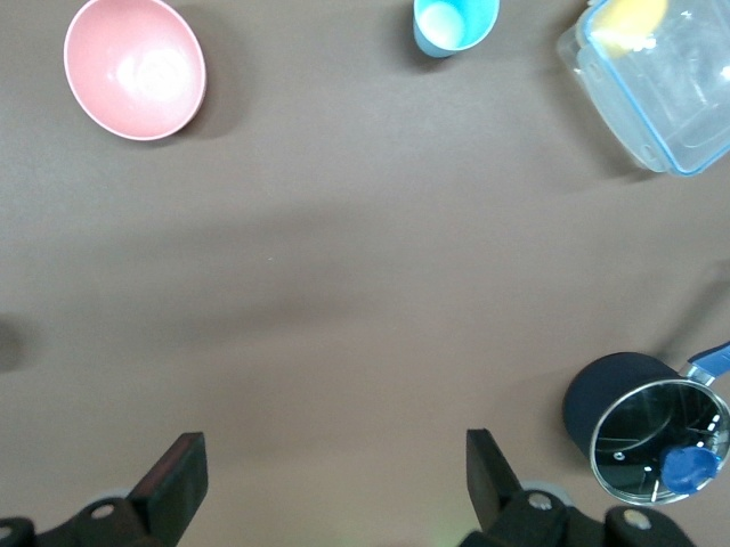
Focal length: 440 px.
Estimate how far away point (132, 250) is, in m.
0.527
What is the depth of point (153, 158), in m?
0.500
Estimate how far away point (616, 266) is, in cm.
54.8
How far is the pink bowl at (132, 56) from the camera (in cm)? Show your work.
Physical size ≈ 13.7 cm
Edges: (65, 70), (204, 70)
Size in the image = 204 − 65 = 139 px
Distance from the camera = focal length × physical size ÷ size in the image = 440 × 13.7 ÷ 139 = 43.4 cm
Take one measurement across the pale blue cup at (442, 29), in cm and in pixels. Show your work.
Physical size ≈ 7.2 cm
Edges: (414, 29), (491, 29)
Size in the image = 491 − 414 = 77 px
